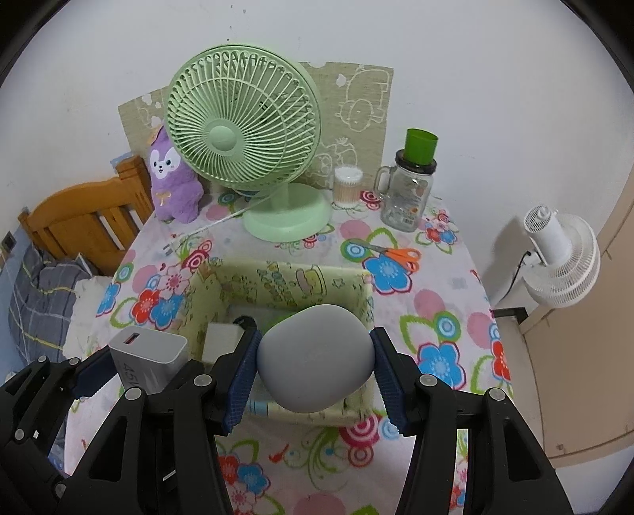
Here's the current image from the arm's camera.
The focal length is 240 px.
Q: Determine whether the yellow fabric basket seen at (x=277, y=277) is positioned at a distance of less than 18 centimeters from the camera.
A: nope
Q: How far is the yellow fabric basket seen at (x=277, y=277) from point (x=206, y=176)?
A: I'd say 18.9 centimeters.
Q: Depth of point (x=297, y=109) from the viewer?
A: Looks like 21.9 centimeters.
